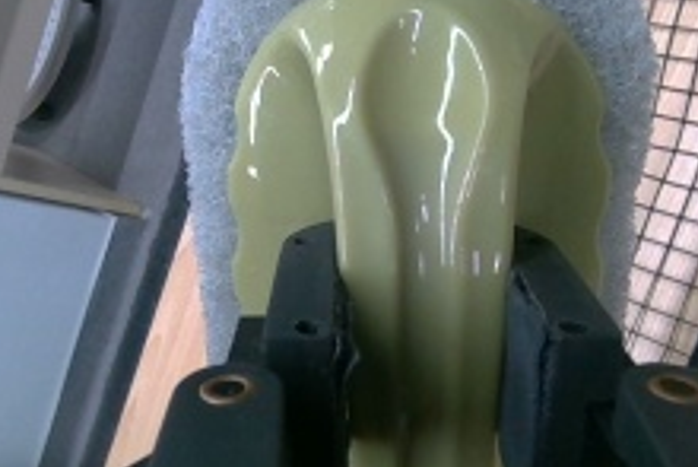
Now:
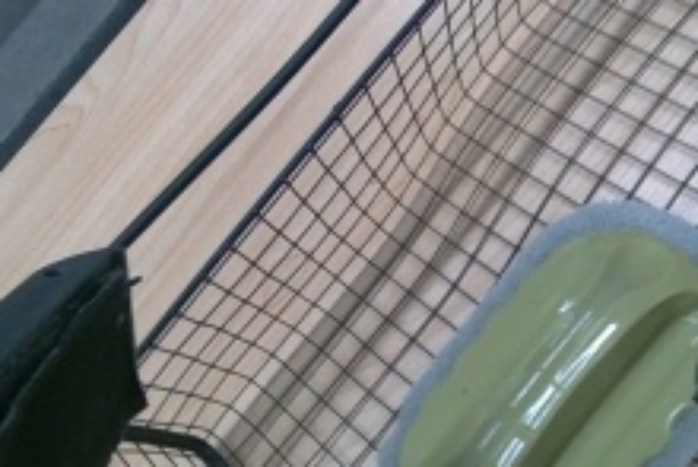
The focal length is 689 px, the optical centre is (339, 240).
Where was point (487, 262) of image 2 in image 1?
hidden
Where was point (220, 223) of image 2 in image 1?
hidden
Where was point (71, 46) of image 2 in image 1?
hidden
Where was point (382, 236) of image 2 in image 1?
hidden
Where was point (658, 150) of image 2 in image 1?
out of view
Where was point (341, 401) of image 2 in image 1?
hidden
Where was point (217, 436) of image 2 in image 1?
hidden
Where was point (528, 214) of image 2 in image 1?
hidden
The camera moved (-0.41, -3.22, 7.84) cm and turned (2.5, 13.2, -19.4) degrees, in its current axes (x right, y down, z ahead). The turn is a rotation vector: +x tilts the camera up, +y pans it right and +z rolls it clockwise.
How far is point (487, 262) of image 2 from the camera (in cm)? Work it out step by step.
Match in image 1: hidden, so can't triangulate
Depth ~ 25.9 cm
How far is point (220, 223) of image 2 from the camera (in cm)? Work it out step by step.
Match in image 1: hidden, so can't triangulate
Depth ~ 30.9 cm
